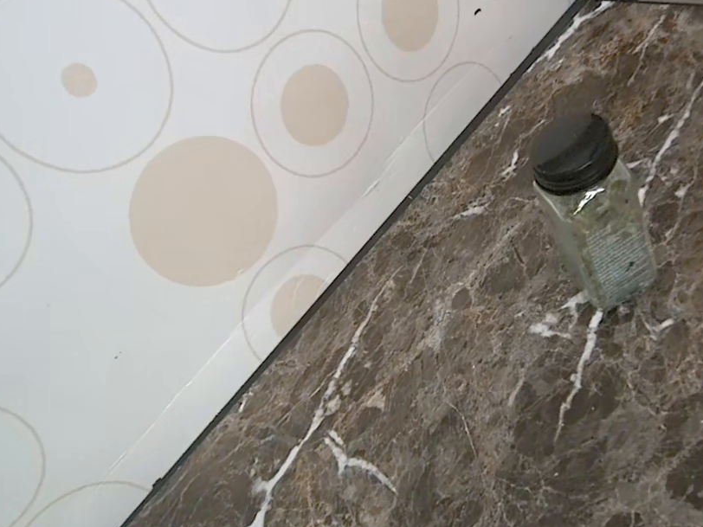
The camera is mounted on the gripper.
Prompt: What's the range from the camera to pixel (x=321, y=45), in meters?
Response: 0.456 meters.

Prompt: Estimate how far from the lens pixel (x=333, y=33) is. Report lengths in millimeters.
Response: 457 millimeters.

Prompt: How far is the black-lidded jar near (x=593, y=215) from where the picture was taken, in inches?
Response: 10.9 inches.

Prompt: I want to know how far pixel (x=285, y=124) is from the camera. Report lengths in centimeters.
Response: 46.1 centimeters.

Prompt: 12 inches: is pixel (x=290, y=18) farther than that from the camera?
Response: Yes.

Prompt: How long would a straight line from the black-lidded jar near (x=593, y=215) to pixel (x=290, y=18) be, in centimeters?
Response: 26.8 centimeters.

